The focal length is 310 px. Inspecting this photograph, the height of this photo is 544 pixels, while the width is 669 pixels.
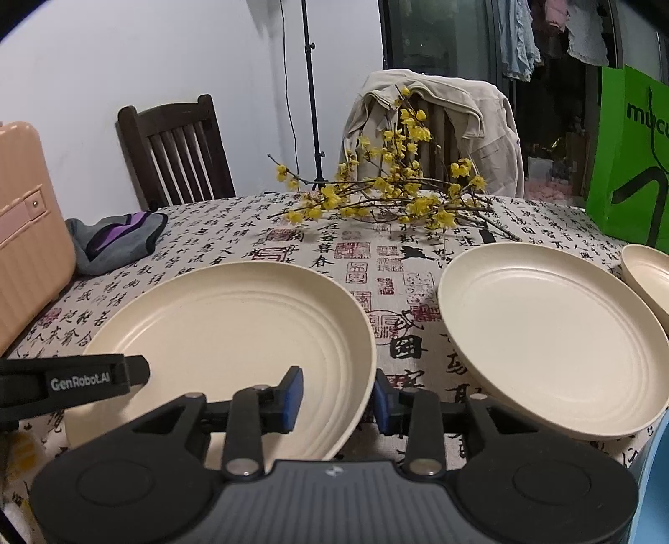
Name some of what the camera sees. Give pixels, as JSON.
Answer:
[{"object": "smaller cream dish", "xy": [652, 276]}]

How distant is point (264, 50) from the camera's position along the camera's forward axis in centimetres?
121.8

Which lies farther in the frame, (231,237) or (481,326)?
(231,237)

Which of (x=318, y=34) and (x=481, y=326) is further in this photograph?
(x=318, y=34)

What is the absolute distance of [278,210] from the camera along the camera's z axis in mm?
430

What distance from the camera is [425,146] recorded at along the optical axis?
963 millimetres

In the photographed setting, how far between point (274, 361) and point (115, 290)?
252 mm

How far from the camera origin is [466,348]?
0.641 ft

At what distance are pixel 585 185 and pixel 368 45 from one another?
3111mm

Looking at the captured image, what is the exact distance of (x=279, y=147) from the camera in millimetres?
1577

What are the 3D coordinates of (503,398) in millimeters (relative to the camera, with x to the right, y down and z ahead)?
(81, 46, 129)

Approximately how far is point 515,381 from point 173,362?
0.712 ft

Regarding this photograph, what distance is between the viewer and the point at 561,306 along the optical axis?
0.725 ft

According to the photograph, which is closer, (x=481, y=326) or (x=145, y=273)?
(x=481, y=326)

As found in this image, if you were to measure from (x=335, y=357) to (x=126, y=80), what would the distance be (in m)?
0.807

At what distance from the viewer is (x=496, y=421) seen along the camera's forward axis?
0.246ft

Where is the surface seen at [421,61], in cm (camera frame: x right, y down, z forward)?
(50.3, -140.6, 136.3)

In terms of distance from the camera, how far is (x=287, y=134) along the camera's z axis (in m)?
1.539
